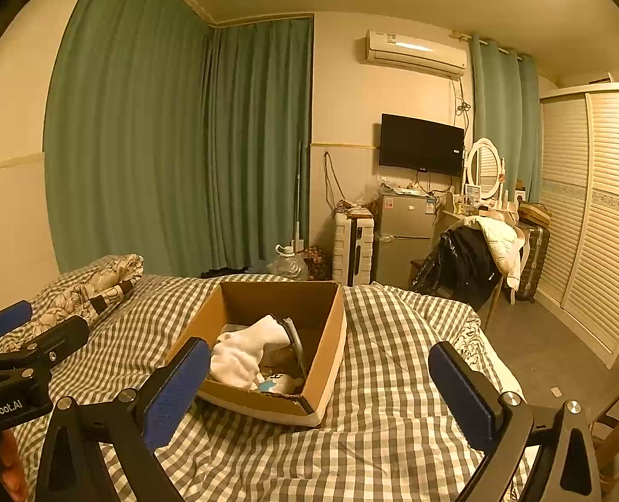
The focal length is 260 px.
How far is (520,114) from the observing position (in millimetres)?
1613

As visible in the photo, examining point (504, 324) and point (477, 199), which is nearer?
point (504, 324)

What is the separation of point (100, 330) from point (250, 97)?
2.172 m

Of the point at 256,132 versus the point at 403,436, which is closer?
the point at 403,436

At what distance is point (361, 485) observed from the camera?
174 millimetres

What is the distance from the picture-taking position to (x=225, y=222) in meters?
2.337

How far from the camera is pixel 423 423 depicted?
23.5cm

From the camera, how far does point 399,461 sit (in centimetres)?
19.7

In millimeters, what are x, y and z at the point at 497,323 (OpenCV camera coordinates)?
(1405, 529, 1542)

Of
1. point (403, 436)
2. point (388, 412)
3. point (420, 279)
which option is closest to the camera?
point (403, 436)

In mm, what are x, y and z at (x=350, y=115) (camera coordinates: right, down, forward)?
(326, -1135, 1962)

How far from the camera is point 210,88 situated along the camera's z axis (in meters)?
1.908

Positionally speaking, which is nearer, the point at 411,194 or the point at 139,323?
the point at 139,323

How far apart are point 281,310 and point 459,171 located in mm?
2140

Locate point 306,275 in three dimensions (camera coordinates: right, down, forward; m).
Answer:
(-0.022, 0.169, 1.795)

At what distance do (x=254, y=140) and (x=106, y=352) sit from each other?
6.833ft

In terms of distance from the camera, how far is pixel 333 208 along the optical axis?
2.198 metres

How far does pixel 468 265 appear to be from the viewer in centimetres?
103.8

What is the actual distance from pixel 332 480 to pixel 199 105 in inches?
97.17

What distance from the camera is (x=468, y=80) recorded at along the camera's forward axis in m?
1.702

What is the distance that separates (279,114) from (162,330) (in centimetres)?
212.2

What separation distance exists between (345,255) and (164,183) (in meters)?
1.368

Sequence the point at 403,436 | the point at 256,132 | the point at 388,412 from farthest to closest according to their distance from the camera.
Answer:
the point at 256,132, the point at 388,412, the point at 403,436
